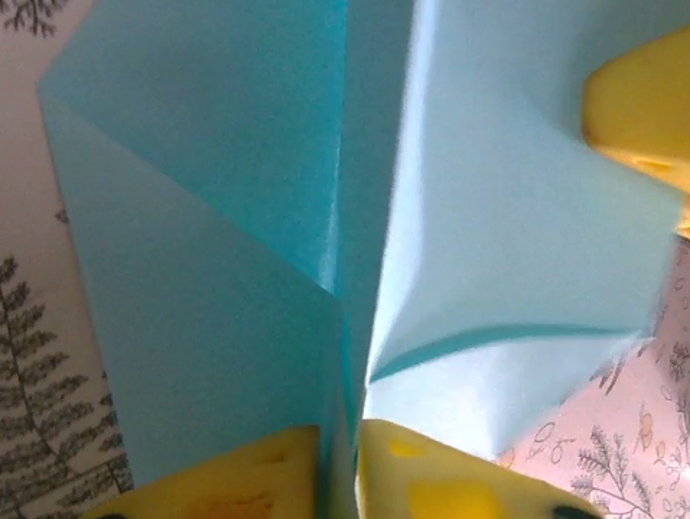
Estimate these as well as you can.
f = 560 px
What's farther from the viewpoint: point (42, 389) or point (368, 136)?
Point (368, 136).

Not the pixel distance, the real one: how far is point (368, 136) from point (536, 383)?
8.9 cm.

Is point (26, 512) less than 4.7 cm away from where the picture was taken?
No.

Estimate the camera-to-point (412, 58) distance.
10.3 cm.

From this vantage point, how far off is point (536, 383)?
15.6 cm.

